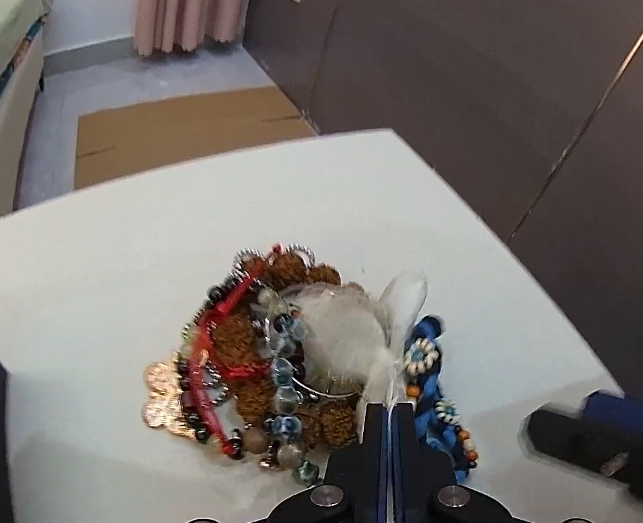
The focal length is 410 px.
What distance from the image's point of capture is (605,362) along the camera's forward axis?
515mm

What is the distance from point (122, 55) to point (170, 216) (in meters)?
1.571

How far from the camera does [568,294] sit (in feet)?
1.853

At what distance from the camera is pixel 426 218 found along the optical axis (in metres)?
0.262

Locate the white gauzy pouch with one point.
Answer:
[347, 330]

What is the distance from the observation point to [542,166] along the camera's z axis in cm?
56.2

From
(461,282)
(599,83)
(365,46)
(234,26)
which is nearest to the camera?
(461,282)

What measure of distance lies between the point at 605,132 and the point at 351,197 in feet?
1.447

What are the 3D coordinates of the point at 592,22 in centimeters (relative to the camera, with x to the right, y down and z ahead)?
(36.3, -36.4, 41.4)

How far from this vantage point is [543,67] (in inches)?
20.12

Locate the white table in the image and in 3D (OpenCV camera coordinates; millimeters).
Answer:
[86,280], at (-123, 6, 187)

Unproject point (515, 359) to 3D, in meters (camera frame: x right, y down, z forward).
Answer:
(0.105, 0.052, 0.198)

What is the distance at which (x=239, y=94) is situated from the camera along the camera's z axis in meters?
1.265

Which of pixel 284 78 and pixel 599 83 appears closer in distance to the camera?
pixel 599 83

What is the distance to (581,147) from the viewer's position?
49.1 cm

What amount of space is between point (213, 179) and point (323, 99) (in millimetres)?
935

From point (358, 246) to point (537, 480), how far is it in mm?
160

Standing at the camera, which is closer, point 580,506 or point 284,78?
point 580,506

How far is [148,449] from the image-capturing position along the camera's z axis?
0.141 m
